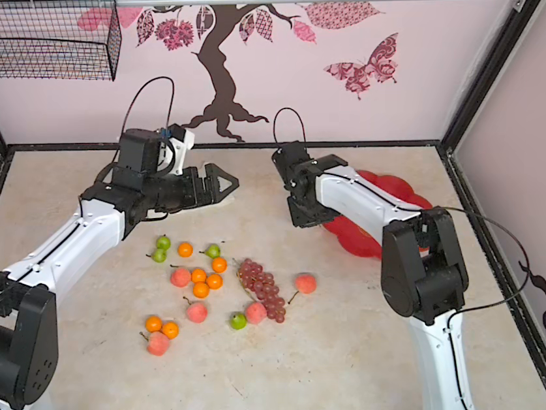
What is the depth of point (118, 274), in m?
0.998
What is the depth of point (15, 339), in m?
0.471
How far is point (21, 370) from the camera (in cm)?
47.3
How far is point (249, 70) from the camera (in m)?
1.128
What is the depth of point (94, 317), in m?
0.938
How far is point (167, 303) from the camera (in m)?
0.962
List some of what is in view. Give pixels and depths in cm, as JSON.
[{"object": "pink fake peach", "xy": [196, 312], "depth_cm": 90.6}, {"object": "pink fake peach", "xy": [304, 283], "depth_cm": 94.5}, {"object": "pink fake peach", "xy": [158, 344], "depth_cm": 86.7}]
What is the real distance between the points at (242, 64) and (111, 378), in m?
0.730
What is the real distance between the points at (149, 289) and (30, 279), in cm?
50.2
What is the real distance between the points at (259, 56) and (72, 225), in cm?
67.9
